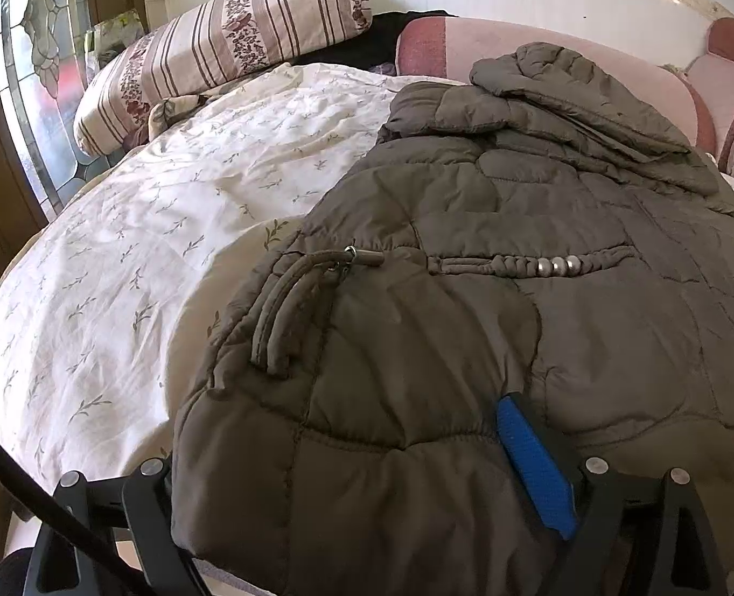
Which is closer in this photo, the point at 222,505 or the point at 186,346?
the point at 222,505

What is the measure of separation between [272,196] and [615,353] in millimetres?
269

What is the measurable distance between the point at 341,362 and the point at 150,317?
0.439 feet

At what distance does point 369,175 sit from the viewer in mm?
209

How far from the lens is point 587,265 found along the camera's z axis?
0.495ft

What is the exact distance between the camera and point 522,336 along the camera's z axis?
122mm

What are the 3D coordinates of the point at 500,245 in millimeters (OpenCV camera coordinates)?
(70, -28, 165)

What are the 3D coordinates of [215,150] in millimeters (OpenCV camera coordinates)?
(-214, -208, 401)

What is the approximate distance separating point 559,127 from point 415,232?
0.707 ft

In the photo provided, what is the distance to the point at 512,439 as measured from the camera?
89mm

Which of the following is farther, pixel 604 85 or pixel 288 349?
pixel 604 85

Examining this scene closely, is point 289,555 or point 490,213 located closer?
point 289,555

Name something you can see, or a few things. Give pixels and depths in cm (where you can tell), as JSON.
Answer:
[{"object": "large olive-brown quilted jacket", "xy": [511, 277], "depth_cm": 15.5}, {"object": "white floral sheet", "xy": [124, 267], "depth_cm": 21.4}, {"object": "striped pillow", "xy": [215, 46], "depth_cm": 49.7}, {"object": "window", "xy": [38, 68]}, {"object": "pink headboard", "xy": [485, 42], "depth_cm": 49.2}]

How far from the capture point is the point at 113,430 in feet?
0.374

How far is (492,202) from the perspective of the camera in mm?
199

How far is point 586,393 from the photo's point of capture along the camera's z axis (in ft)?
0.334

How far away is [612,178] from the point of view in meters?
0.255

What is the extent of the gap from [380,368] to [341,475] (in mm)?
38
